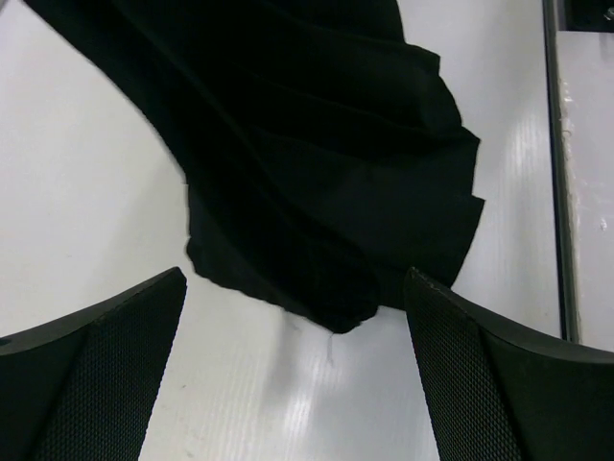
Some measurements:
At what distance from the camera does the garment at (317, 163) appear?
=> I'd estimate 35.0 cm.
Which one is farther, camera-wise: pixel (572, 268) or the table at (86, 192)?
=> the table at (86, 192)
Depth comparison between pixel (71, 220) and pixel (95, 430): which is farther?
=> Looks like pixel (71, 220).
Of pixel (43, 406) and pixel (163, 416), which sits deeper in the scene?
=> I'd go with pixel (163, 416).
